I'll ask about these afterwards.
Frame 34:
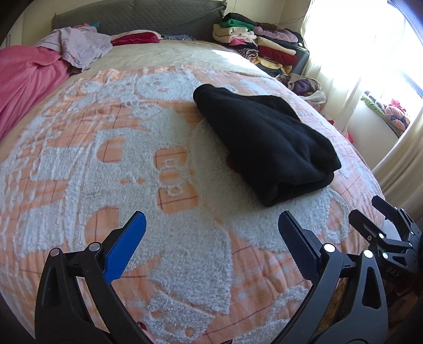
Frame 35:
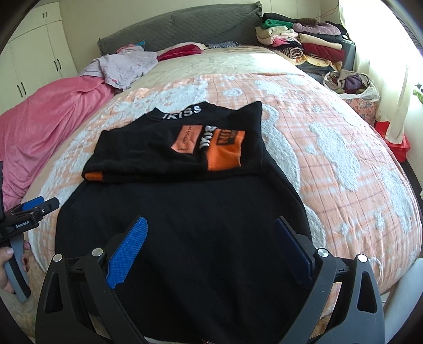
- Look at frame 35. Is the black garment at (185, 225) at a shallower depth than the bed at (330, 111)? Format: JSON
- {"answer": true}
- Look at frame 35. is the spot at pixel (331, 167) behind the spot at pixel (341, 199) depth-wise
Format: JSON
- {"answer": true}
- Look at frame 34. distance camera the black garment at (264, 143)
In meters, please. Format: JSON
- {"answer_m": 0.180}
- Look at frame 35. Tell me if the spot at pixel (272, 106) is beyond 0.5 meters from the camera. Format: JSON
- {"answer": false}
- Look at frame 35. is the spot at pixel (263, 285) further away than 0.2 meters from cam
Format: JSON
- {"answer": false}
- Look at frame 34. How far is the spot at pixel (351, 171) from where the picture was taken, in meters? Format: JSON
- {"answer_m": 0.318}
